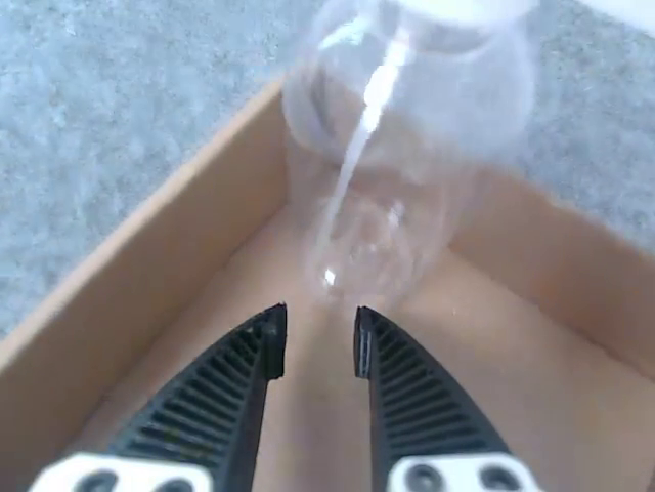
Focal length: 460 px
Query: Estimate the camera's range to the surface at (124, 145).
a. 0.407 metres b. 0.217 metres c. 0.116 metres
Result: b
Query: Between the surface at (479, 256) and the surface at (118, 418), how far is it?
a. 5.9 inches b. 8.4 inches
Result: a
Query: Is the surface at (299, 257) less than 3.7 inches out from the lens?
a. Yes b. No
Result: b
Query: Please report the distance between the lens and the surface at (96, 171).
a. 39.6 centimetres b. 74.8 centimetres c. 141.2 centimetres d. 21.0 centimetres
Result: d
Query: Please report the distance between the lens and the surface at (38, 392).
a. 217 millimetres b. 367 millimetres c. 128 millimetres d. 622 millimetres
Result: c
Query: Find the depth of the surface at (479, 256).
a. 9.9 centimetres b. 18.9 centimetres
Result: b
